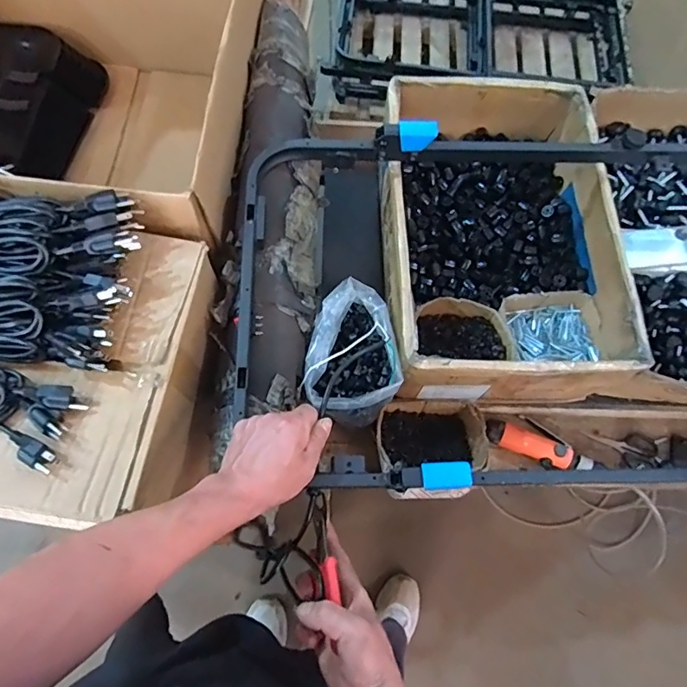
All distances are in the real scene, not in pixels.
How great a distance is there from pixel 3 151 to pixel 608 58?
200.5 cm

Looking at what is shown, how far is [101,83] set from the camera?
977mm

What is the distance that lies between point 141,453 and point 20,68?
0.86m

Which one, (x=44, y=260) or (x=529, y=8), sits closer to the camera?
(x=44, y=260)

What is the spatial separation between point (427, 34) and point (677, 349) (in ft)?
5.61

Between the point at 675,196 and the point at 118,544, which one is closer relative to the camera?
the point at 118,544

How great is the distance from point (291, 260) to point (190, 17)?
73.0cm

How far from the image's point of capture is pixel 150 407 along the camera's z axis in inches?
21.76

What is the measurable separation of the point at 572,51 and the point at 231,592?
7.444ft

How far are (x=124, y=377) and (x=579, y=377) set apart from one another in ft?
1.99

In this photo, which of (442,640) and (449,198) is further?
(442,640)

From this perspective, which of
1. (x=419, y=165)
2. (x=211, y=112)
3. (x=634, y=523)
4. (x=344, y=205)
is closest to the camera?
(x=211, y=112)

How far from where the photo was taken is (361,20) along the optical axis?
198.2 cm

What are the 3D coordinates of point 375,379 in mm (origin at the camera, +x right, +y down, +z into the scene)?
(46, 51, 690)

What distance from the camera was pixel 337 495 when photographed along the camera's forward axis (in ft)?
4.38

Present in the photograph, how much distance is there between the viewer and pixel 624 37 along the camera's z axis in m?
1.77

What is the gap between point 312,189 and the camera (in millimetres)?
755

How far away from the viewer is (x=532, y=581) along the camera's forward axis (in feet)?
4.87

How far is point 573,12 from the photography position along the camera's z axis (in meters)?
1.95

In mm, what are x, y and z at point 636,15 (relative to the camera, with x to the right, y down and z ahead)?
(1095, -1228, 1821)

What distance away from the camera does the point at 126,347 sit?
23.38 inches

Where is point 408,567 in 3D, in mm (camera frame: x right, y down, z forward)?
(177, 604, 1316)

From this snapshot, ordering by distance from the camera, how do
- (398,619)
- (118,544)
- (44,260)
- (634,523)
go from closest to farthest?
(118,544), (44,260), (398,619), (634,523)
